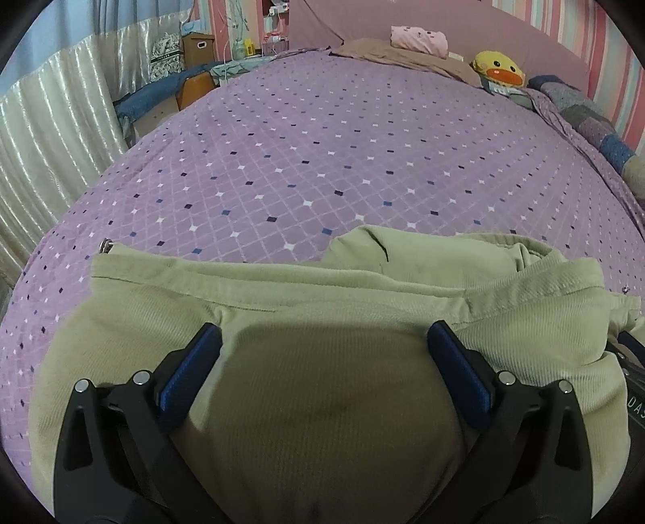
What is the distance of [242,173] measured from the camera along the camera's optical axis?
0.856 ft

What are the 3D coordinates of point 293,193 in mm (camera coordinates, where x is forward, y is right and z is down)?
(237, -28, -69)

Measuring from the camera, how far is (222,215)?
0.718 ft

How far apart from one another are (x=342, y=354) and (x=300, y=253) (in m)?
0.098

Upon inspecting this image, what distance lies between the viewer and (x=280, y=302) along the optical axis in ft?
0.468

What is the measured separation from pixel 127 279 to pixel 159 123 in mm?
1418

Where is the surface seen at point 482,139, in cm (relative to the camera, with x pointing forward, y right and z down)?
(35.7, 30.5, -23.8)

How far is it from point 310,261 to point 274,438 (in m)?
0.131

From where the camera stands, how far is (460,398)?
74 mm

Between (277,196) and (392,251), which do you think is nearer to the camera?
(392,251)

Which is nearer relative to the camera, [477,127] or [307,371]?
[307,371]

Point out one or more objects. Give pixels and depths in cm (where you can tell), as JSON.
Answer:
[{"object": "pale olive corduroy garment", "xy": [322, 290], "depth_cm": 14.5}, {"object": "metal fitting", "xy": [105, 246]}, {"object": "purple bedspread", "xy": [322, 161], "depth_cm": 27.5}]

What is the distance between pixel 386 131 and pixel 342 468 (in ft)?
1.296

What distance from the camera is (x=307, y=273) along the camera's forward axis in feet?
0.493

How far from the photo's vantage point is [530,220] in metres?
0.224

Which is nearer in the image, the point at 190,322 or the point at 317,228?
the point at 190,322

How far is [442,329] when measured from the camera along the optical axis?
10.2 centimetres

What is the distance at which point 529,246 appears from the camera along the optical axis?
184mm
